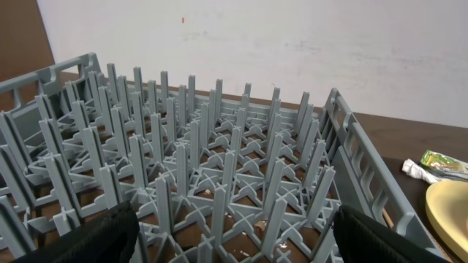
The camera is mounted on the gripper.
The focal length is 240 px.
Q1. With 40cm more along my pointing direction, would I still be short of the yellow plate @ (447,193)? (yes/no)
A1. No.

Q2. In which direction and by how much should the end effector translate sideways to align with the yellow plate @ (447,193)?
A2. Right: 31.6cm.

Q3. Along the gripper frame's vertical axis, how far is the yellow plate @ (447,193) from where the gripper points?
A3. Down: 16.4cm.

